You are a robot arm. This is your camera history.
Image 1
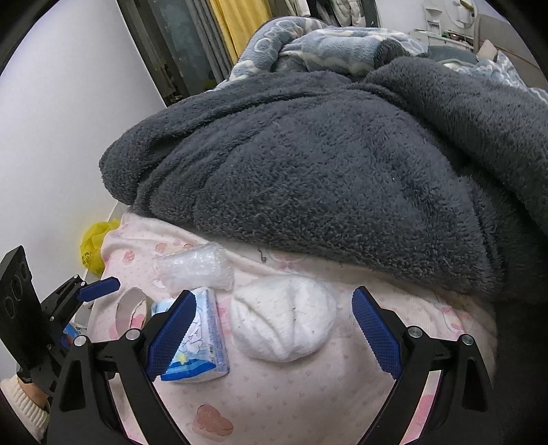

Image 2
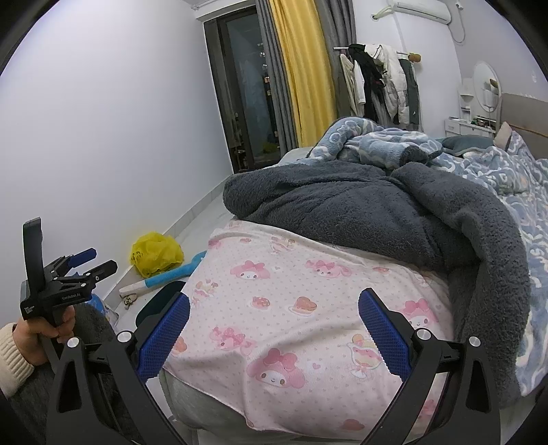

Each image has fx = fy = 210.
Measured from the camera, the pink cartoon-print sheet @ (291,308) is 275 mm away.
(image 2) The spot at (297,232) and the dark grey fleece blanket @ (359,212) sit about 134 mm from each other.
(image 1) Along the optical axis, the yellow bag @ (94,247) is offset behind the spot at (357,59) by 573 mm.
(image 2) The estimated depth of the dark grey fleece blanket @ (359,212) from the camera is 351 mm.
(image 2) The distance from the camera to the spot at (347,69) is 1339 mm.
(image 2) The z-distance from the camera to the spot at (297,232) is 428 mm.
